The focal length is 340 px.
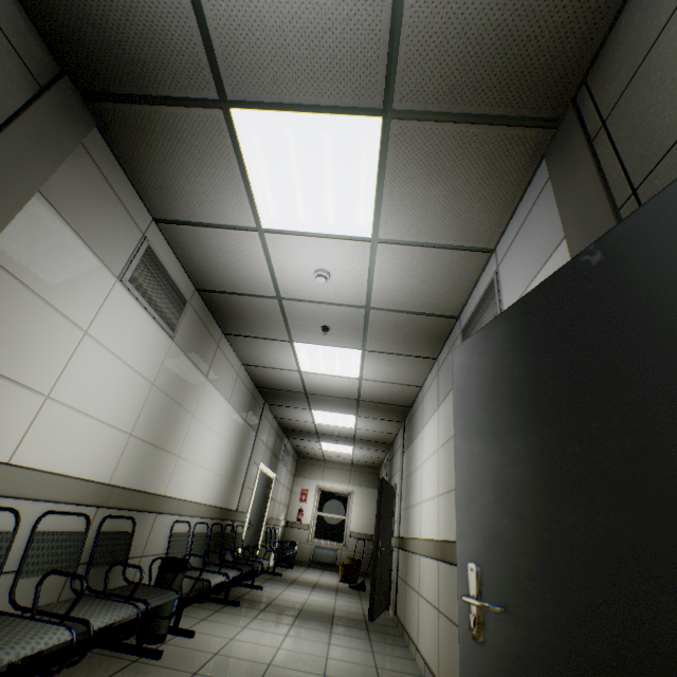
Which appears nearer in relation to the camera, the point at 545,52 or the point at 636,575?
the point at 636,575

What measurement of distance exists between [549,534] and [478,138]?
2.10 metres

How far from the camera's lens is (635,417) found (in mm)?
853

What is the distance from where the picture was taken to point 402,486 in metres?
6.34

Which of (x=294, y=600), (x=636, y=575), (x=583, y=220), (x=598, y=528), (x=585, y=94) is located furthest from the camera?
(x=294, y=600)

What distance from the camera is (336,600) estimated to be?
6359 mm

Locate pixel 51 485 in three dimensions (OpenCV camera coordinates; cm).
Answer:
(-193, 98, 227)

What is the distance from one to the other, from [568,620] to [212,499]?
519 centimetres

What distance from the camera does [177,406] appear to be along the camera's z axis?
382 cm

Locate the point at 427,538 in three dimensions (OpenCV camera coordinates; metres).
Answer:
(0.99, 2.22, 3.75)

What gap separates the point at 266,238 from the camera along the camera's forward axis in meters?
3.04

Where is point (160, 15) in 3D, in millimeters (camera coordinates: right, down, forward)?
(-926, -1678, 1758)

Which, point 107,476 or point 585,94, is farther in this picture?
point 107,476

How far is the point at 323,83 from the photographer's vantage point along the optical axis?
1.92 metres

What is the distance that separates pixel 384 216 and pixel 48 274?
7.61ft

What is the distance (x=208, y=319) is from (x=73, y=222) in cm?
214

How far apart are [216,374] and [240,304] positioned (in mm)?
1277

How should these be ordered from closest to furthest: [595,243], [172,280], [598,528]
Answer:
[598,528] → [595,243] → [172,280]

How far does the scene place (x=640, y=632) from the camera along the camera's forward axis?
73cm

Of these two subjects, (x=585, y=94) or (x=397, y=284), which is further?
(x=397, y=284)

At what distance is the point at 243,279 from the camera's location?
3.62 meters

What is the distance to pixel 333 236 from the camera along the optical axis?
2926mm

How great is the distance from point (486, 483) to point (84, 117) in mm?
3150
